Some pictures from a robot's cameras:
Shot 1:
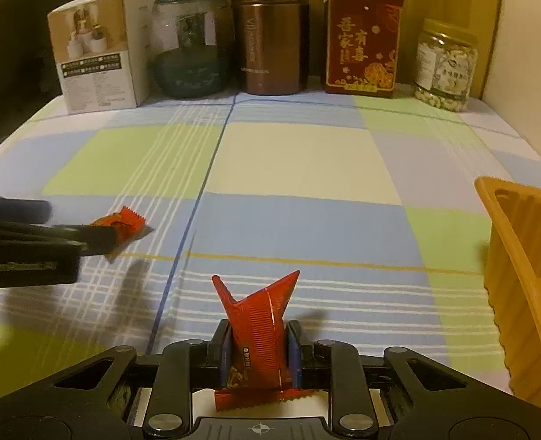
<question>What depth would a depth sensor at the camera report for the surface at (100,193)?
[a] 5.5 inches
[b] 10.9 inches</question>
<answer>b</answer>
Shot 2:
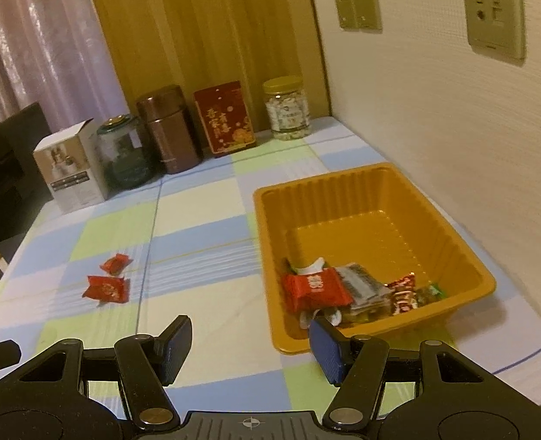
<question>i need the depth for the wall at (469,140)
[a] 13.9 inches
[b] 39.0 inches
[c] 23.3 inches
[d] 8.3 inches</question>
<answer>a</answer>
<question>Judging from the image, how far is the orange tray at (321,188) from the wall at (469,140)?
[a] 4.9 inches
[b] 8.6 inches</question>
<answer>b</answer>
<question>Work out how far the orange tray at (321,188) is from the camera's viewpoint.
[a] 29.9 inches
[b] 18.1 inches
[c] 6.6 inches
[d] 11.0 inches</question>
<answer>b</answer>
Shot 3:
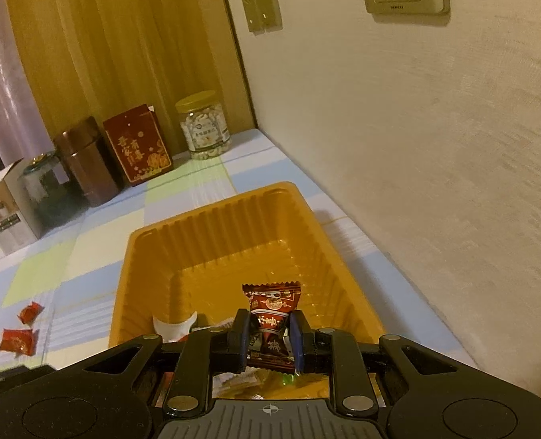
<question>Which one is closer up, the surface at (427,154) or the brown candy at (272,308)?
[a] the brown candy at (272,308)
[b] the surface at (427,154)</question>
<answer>a</answer>
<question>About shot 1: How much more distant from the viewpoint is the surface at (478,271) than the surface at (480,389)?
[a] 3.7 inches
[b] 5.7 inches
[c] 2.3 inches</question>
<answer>b</answer>
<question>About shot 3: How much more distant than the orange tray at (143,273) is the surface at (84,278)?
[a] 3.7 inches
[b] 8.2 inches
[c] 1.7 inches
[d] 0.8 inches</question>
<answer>a</answer>
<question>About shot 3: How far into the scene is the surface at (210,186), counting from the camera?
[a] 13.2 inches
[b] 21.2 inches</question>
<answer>b</answer>
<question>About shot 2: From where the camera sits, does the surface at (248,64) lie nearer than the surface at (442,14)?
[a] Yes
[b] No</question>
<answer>b</answer>
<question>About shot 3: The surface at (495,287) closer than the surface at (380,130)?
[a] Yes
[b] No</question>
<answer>a</answer>
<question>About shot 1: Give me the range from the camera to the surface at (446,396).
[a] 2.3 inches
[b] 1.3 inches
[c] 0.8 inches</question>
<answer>a</answer>
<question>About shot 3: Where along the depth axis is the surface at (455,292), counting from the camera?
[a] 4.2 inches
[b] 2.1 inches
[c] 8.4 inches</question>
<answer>c</answer>
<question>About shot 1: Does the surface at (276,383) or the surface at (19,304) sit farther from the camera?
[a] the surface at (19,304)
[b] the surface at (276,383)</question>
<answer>a</answer>
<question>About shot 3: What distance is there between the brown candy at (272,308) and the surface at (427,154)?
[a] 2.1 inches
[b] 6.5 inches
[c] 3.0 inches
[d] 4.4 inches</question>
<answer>b</answer>
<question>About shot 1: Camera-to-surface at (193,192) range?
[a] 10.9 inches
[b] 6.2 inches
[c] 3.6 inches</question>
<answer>a</answer>
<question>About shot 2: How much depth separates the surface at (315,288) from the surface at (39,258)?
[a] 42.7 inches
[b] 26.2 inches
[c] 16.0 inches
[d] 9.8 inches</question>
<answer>d</answer>
